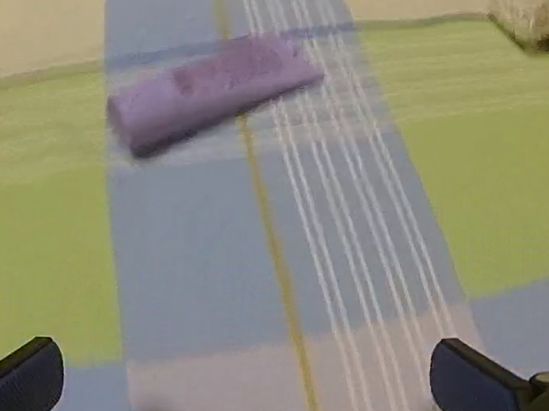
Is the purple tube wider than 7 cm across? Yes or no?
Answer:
no
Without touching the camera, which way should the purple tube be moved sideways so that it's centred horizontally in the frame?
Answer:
right
